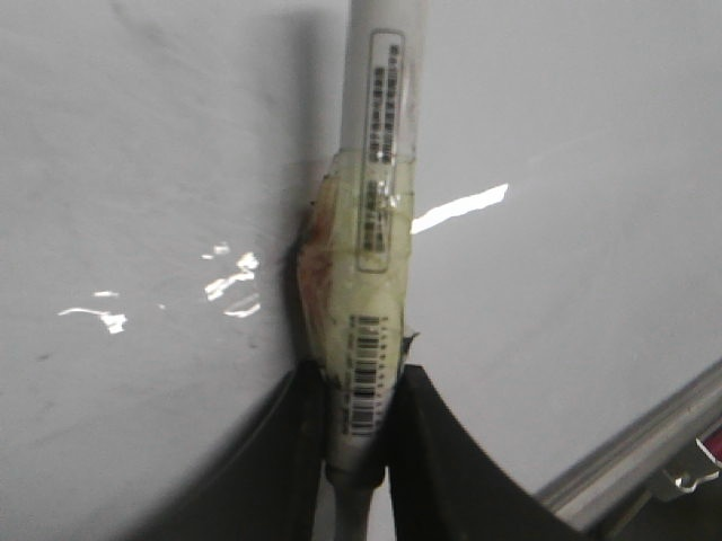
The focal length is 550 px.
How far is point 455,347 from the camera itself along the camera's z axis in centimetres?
14.4

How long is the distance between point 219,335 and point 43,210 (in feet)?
0.114

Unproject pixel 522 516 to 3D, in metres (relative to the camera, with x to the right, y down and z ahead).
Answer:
(0.019, 0.032, 0.067)

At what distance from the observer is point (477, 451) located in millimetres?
83

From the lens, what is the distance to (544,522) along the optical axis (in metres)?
0.066

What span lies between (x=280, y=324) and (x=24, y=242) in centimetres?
4.5

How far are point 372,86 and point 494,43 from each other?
6.4cm

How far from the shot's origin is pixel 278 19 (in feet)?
0.341

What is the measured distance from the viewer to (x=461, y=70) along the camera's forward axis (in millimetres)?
135

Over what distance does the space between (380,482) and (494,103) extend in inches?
3.74

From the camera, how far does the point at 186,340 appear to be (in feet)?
0.321

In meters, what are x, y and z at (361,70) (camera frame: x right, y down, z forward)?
(0.000, -0.029, 0.091)

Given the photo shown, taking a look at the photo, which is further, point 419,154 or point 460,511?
point 419,154

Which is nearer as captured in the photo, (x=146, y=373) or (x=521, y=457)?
(x=146, y=373)

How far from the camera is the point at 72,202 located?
0.088 metres

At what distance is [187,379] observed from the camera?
0.324 ft

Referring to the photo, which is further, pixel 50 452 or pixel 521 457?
pixel 521 457
